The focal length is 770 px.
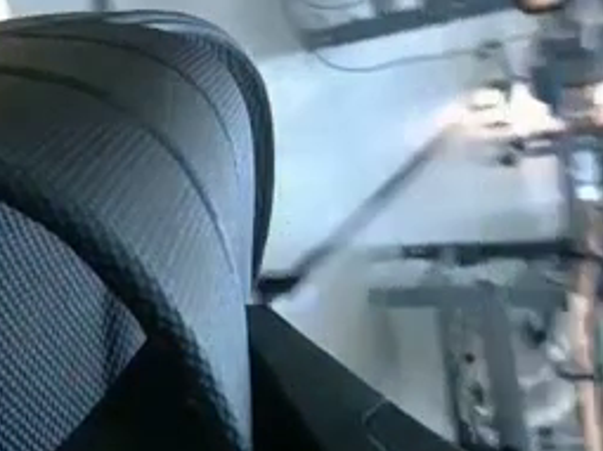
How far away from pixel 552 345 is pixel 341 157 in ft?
4.57

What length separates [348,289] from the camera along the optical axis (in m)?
3.27

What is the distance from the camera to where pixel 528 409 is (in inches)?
132.03

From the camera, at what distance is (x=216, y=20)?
241.4 centimetres

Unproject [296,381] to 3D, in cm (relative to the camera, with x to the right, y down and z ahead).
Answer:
(-0.1, 1.6, 8.2)

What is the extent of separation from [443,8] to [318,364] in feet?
9.80

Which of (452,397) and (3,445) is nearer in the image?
(3,445)

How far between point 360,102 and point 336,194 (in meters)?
0.54

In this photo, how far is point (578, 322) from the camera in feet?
11.23

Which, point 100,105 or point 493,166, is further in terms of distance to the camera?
point 493,166

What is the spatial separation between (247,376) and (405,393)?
11.589ft

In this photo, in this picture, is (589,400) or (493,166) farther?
(493,166)

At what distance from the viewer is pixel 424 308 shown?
3720 millimetres

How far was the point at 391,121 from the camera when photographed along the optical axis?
3.86m

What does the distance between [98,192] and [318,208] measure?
295.1 cm

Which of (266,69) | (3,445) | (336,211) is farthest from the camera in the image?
(336,211)

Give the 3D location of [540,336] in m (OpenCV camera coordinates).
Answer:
(1.078, 0.513, 3.835)

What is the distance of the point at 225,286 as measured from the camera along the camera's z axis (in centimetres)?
8.5

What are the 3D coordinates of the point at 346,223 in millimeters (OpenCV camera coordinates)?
(171, -11, 3283)

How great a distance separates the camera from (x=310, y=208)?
2.97 m

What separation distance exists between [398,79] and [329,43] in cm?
88.6

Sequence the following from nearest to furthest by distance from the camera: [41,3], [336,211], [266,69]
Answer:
[41,3] → [266,69] → [336,211]

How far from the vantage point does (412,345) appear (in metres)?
3.60
